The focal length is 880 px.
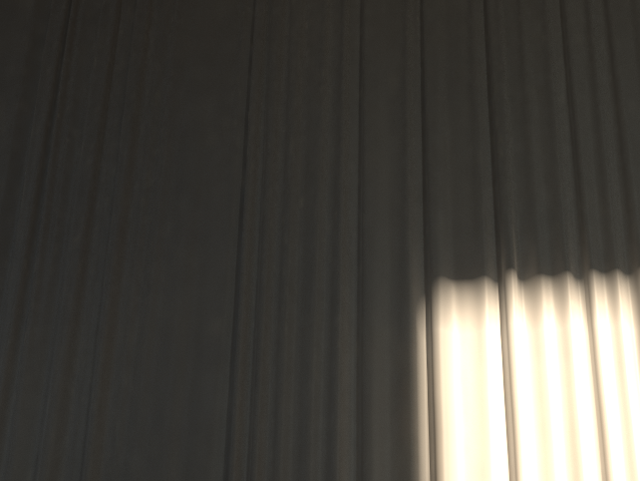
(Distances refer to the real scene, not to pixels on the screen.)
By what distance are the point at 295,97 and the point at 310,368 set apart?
100 inches

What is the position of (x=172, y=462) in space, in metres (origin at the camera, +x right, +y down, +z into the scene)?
(-1.14, 1.68, 6.64)

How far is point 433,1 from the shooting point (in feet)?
27.3

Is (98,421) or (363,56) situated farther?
(363,56)

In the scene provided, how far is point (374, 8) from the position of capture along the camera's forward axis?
27.6 feet

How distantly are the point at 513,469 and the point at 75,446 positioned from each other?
3.41 m

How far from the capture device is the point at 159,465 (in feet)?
21.8

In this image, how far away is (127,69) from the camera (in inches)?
341

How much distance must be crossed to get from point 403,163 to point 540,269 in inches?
59.3

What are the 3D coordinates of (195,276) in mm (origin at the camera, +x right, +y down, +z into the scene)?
(-1019, 310, 7412)

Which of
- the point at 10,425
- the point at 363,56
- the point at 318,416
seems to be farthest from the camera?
the point at 363,56

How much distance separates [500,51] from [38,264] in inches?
170

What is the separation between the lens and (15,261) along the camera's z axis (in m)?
7.79

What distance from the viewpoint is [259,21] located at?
336 inches

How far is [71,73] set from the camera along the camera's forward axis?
8.70 m

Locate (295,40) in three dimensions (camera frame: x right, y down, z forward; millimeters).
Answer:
(-200, -1741, 8381)

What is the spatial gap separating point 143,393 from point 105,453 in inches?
21.6

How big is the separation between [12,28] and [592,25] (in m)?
5.36

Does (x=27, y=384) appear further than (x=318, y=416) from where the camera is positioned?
Yes

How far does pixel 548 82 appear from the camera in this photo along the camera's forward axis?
768cm

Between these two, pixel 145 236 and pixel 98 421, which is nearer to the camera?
pixel 98 421

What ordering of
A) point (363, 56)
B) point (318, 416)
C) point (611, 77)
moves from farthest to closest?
point (363, 56) > point (611, 77) > point (318, 416)

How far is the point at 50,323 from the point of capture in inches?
295
